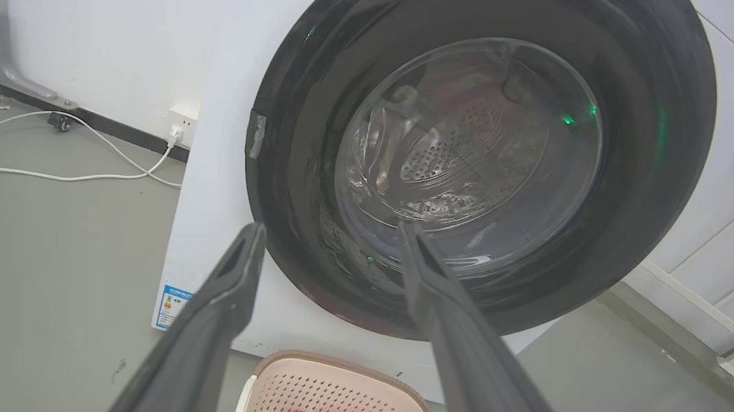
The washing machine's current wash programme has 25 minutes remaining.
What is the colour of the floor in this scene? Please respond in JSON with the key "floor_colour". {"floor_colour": "grey"}
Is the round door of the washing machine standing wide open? No, the round door is closed.
Check whether pixel (546, 199) lies at a greater depth than pixel (241, 293). yes
Find the depth of the basket at (319, 392). [mm] A rough figure will do. 549 mm
Checking: how far is pixel (443, 281) from my camera right now? [mm] A rough figure will do. 78 mm
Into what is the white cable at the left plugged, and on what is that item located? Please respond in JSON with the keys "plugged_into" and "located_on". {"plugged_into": "white power socket", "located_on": "wall"}
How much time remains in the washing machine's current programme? The current programme has 25 minutes remaining.
Give me the range from the camera to pixel (215, 283). [mm] A rough figure will do. 78 mm
